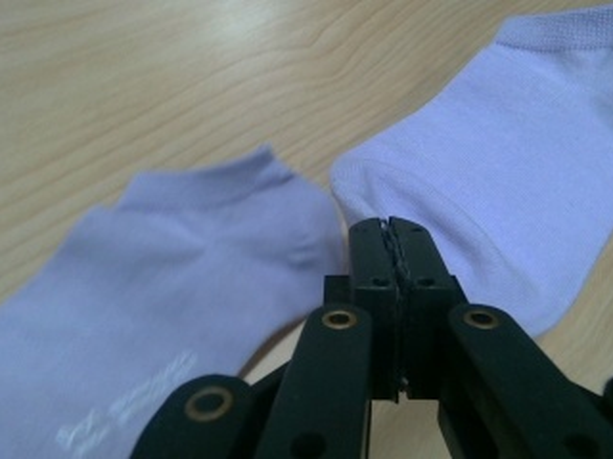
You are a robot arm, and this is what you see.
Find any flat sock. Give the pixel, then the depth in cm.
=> column 154, row 278, 16 centimeters
